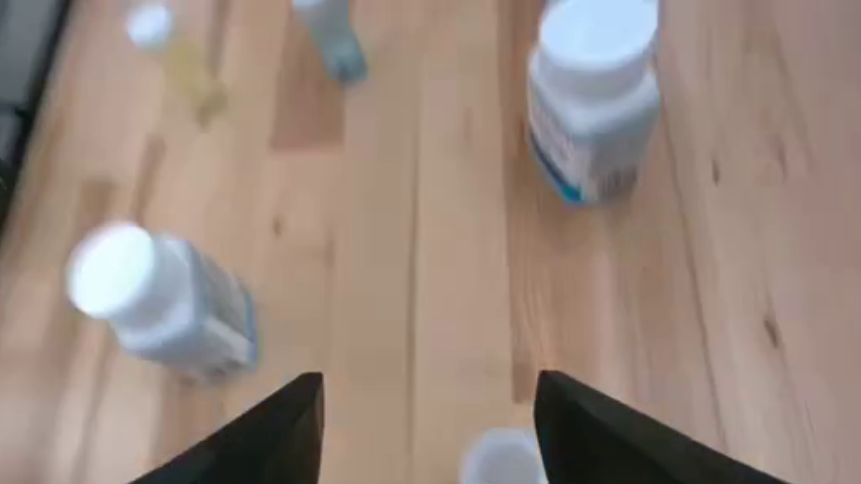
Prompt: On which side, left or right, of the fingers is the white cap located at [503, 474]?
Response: Confirmed: right.

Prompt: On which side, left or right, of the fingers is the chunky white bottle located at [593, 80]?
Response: Confirmed: right.

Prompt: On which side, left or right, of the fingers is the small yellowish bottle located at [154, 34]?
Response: Confirmed: left.

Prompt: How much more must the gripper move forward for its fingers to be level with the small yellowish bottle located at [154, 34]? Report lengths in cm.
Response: 22.4 cm.

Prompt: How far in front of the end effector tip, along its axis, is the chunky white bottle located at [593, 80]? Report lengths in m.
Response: About 0.106 m along the axis.

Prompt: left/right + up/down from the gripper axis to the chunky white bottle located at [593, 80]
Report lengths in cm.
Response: Go 6.3 cm to the right and 6.2 cm up.

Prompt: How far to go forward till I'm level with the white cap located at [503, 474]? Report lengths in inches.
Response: About 3.5 in, forward only.

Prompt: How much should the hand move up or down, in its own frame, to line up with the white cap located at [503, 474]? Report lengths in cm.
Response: The up/down offset of the white cap located at [503, 474] from the tool axis, in the gripper frame, is 8.9 cm down.

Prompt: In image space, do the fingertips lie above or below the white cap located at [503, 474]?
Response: In the 2D image, the fingertips are above the white cap located at [503, 474].

